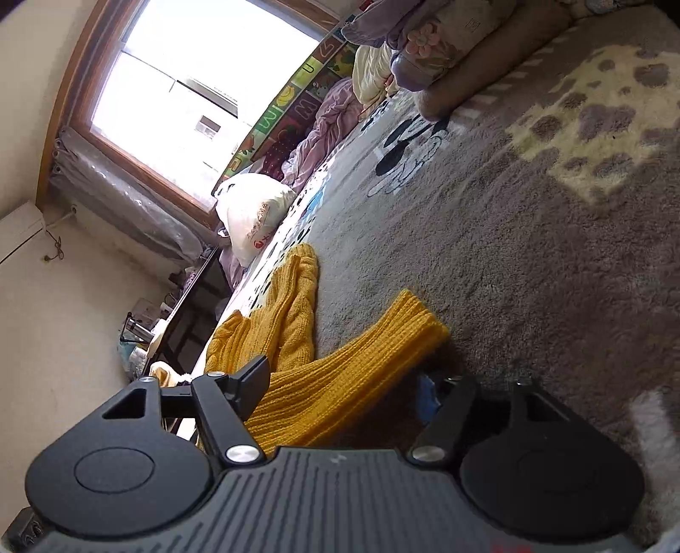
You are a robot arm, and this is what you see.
Q: Need depth of the sleeve at 361,370 from the camera. Answer in inches.
A: 5.2 inches
Q: Depth-wise, which is further back, the spot at 364,79 or the spot at 245,107?
A: the spot at 245,107
Q: Tell me: the spot at 144,262 or the spot at 572,210, which is nearer the camera?
A: the spot at 572,210
Q: Which one is less deep in the scene, the spot at 485,368 or the spot at 143,82?
A: the spot at 485,368
Q: What distance is the spot at 304,432 from the camera at in inches?
A: 5.1 inches
Q: Measure the straight-line distance from the sleeve at 361,370 to the spot at 572,210. Answer in inches.
A: 4.6 inches
Q: what is distance between the spot at 364,79 and the spot at 144,262
Answer in inches.
A: 81.6 inches
